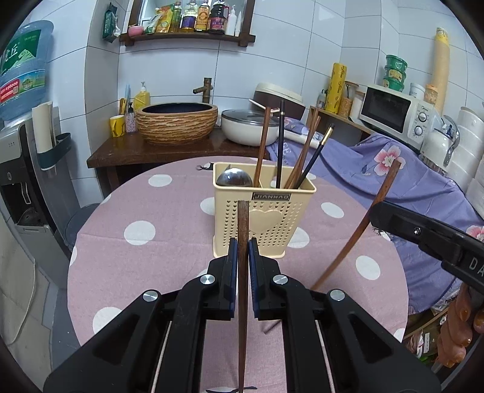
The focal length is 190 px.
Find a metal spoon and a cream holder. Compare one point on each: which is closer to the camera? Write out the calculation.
Metal spoon: at (234, 180), depth ≈ 23.2 cm
Cream holder: at (263, 218), depth ≈ 26.3 cm
Comparison: 23.2 < 26.3
Answer: metal spoon
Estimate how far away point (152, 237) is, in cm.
33.1
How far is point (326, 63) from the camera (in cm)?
100.0
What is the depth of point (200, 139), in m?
0.77
